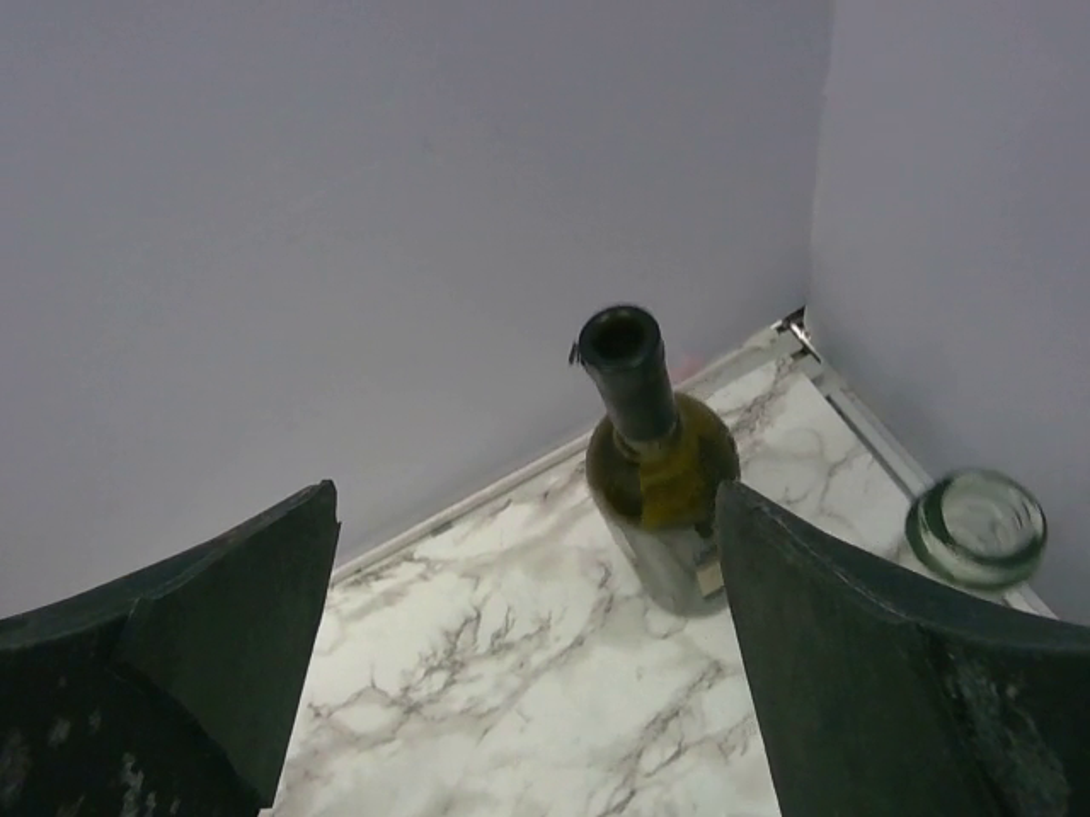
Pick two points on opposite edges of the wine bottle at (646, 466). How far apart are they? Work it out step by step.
Actual size ≈ 7.2 cm
Endpoints: (592, 494), (726, 427)
Size in pixels = √((726 − 592)² + (494 − 427)²) = 150 px
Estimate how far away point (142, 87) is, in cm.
25.4
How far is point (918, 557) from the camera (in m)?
0.179
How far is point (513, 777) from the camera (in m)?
0.444
